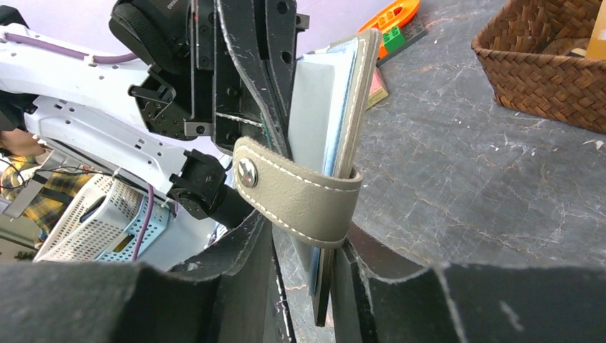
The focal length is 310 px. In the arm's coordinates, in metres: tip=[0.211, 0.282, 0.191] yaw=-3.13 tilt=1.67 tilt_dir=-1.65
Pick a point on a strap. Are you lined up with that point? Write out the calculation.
Strap: pixel (306, 200)
Where the gripper would land, going straight down: (447, 321)
Error right in the picture ≈ 0.033 m (as if seen from straight overhead; perspective puts the point's pixel left of the landing spot)
Error up in the picture ≈ -0.036 m (as if seen from straight overhead; perspective puts the point's pixel above the landing spot)
Picture right, in the arm's axes = (cos(yaw), sin(yaw)) = (cos(-3.13), sin(-3.13)) = (-1.000, -0.012)
Picture up, in the arm's axes = (-sin(yaw), cos(yaw)) = (0.012, -1.000)
Move = error right · picture right + error up · picture up = 0.033 · (-1.000, -0.012) + (-0.036) · (0.012, -1.000) = (-0.033, 0.036) m
Target = tip + move = (0.211, 0.282) + (-0.033, 0.036) = (0.178, 0.318) m
Length of the move = √((-0.033)² + 0.036²) = 0.049 m
Lined up (within 0.02 m)? 0.049 ≥ 0.02, so no
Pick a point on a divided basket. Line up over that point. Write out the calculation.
Divided basket: pixel (548, 85)
Where the gripper would land, going straight down: (447, 321)
Error right in the picture ≈ 0.152 m
Error up in the picture ≈ 0.129 m
Picture right, in the arm's axes = (cos(yaw), sin(yaw)) = (cos(-3.13), sin(-3.13)) = (-1.000, -0.012)
Picture up, in the arm's axes = (-sin(yaw), cos(yaw)) = (0.012, -1.000)
Move = error right · picture right + error up · picture up = 0.152 · (-1.000, -0.012) + 0.129 · (0.012, -1.000) = (-0.150, -0.131) m
Target = tip + move = (0.211, 0.282) + (-0.150, -0.131) = (0.061, 0.151) m
Length of the move = √((-0.150)² + (-0.131)²) = 0.199 m
Lined up already (within 0.02 m)? 0.199 ≥ 0.02, so no
